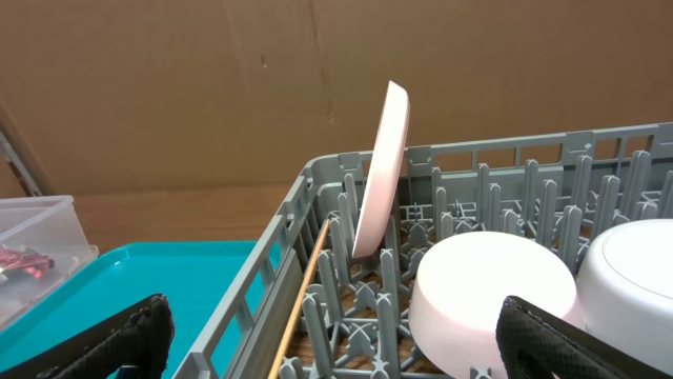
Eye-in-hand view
### sideways offset the white bowl at (625, 278) vs gripper
Report lengths in centimetres. Tell me briefly.
About 17.2 centimeters right.

### Gripper needs to go left or right to reach the small pale-pink plate at (391, 136)? Tell me briefly.
My answer: right.

### Tell me the along-axis distance from the gripper's tips to the white bowl at (625, 278). Report lengths in centimetres. Tell me briefly.
8.9 centimeters.

### Does the TCP fall short of the small pale-pink plate at (391, 136) after 10 centimeters along its heading? Return a boolean.
True

